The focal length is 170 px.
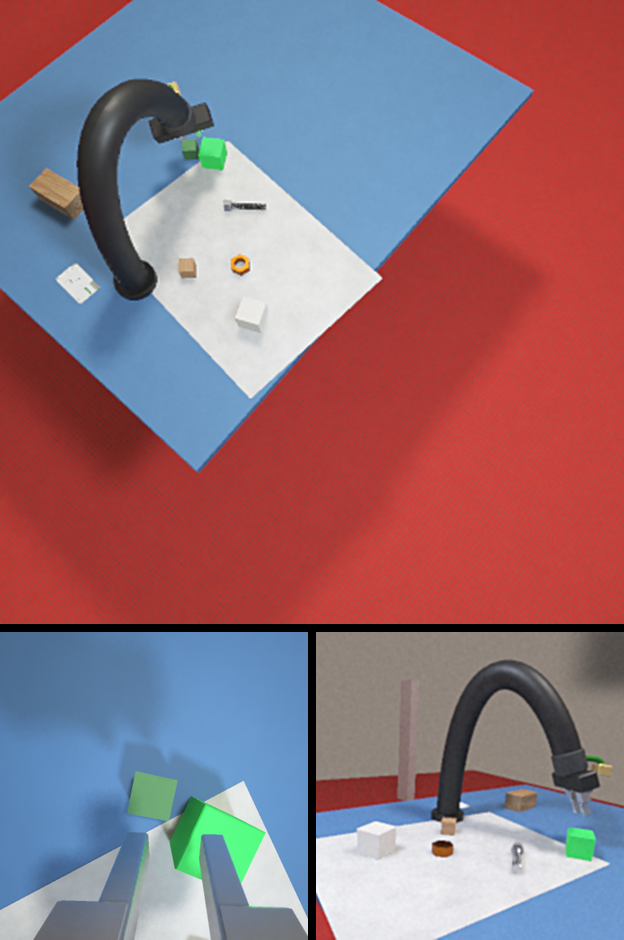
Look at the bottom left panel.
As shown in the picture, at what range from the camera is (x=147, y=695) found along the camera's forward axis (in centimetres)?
16.0

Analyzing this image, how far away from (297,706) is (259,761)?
0.068 metres

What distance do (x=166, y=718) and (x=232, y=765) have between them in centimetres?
7.9

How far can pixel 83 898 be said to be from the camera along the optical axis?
0.564 feet

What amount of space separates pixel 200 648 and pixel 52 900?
275 millimetres

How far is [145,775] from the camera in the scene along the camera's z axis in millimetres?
132

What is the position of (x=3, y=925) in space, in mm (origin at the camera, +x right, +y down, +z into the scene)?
(-137, 128, 175)

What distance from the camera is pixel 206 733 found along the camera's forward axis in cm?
16.1

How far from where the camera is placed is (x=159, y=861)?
0.553 ft

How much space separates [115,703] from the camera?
161mm

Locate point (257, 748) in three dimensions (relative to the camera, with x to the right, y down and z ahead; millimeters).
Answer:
(105, -38, 160)

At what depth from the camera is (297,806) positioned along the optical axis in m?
0.163

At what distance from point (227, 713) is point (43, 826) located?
203mm

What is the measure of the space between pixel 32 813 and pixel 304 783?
268 mm

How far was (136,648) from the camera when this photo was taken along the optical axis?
0.158m

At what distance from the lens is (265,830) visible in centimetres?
16.4

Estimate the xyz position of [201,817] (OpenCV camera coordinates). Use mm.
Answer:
(34, 21, 115)
